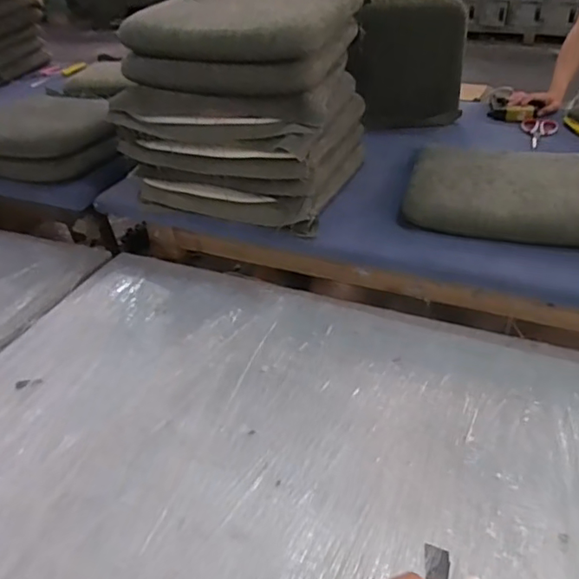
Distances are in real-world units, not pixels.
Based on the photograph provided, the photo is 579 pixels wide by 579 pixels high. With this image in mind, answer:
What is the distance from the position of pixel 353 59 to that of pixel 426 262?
0.627m

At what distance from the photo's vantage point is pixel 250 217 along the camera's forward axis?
1.264 m

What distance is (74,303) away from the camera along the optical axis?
4.271 ft

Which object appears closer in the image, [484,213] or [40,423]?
[40,423]

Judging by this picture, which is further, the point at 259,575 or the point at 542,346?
the point at 542,346

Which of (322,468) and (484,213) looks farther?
(484,213)

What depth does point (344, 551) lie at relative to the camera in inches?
30.90

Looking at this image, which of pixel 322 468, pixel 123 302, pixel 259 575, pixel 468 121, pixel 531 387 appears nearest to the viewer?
pixel 259 575

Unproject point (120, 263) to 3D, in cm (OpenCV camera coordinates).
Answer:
(-43.7, -6.9, 144.1)

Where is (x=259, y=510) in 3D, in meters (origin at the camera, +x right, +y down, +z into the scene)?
(-0.046, 0.339, 0.855)

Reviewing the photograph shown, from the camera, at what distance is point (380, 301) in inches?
82.64

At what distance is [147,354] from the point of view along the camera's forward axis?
1136 millimetres

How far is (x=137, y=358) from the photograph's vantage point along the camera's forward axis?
1.129 m

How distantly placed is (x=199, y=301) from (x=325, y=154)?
0.434 m

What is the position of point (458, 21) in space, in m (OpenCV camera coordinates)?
(0.428, -0.681, 1.387)

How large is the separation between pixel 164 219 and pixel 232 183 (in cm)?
28.3

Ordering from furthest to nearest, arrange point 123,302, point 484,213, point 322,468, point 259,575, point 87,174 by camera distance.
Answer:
point 87,174
point 123,302
point 484,213
point 322,468
point 259,575

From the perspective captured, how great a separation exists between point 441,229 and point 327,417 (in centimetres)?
47.9

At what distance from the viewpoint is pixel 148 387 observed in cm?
106.7

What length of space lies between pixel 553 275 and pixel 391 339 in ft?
1.160

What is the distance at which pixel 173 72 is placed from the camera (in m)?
1.131

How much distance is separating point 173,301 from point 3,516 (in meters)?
0.550

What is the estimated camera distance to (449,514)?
0.825 metres
